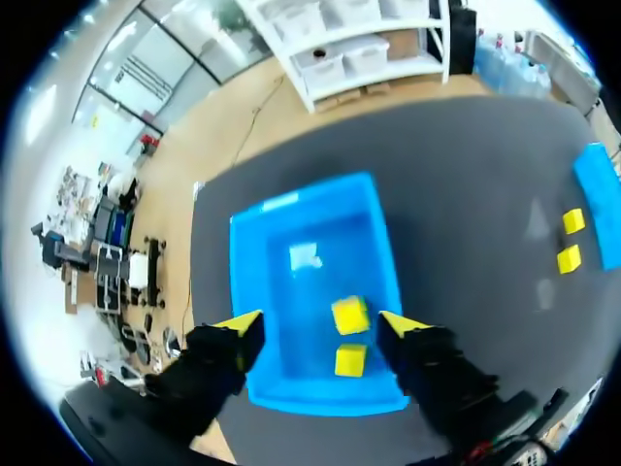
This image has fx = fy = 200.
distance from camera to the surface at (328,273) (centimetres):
24.8
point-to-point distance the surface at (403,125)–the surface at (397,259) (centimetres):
20.5
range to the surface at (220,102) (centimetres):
184.1
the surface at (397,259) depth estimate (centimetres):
22.5
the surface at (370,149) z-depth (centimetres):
26.9
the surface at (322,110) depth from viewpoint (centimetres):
126.0
